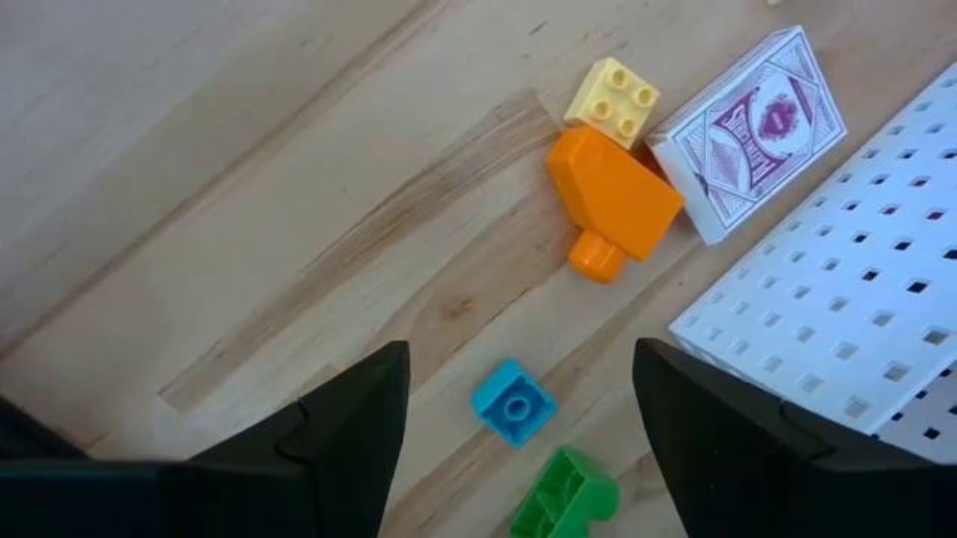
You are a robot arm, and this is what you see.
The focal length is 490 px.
(1) I'm curious how wide the yellow block near (612,97) is.
A) 2.7 in
B) 0.4 in
C) 0.7 in
D) 1.4 in
Solution: D
(2) How far is the white perforated tray near (838,313) to the orange block near (613,202)?
A) 2.3 in
B) 1.2 in
C) 4.3 in
Solution: C
(3) Not the length, the width: how wide is the small blue block near (513,404)?
A) 0.6 in
B) 1.5 in
C) 0.9 in
D) 0.4 in
Solution: B
(4) Tell me the distance between the yellow block near (612,97) and the small blue block near (513,404).
A) 6.3 in
B) 10.3 in
Solution: A
(5) Need the farther of the green block near (565,490) and the white perforated tray from the camera.
A) the white perforated tray
B) the green block
Solution: B
